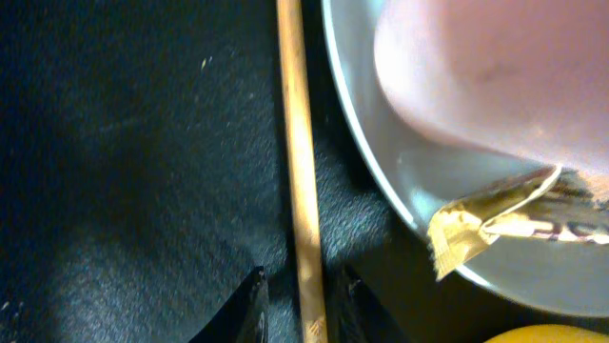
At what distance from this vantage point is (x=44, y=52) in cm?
8.8

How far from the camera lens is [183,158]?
0.095 metres

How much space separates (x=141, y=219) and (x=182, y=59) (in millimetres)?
50

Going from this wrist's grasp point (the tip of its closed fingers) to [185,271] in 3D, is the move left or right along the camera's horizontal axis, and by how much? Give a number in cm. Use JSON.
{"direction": "left", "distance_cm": 3.7}

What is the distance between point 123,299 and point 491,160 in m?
0.126

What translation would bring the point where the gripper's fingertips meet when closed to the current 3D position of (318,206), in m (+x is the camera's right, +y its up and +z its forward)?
(0.005, 0.022, 0.007)

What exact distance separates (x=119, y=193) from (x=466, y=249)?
10.0 cm

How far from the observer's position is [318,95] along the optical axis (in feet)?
0.331

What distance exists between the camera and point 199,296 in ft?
0.321

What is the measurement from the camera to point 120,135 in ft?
0.302

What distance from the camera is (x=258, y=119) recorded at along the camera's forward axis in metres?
0.098

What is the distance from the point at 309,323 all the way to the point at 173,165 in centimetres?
6.6

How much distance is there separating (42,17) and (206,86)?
0.158ft

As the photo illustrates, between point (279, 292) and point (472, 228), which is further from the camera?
point (279, 292)

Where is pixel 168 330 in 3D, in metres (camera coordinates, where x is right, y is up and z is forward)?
(-0.043, -0.050, 0.097)

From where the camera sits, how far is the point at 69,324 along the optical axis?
92 millimetres

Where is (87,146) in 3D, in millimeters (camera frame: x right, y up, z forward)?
(-65, 8, 91)

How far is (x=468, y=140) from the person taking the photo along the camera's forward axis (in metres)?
0.101

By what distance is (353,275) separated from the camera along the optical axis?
0.083 metres

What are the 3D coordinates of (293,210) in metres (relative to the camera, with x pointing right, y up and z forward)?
(-0.004, -0.012, 0.099)

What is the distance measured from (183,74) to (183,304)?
0.072 m

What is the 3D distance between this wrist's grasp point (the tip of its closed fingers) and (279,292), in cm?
1.2
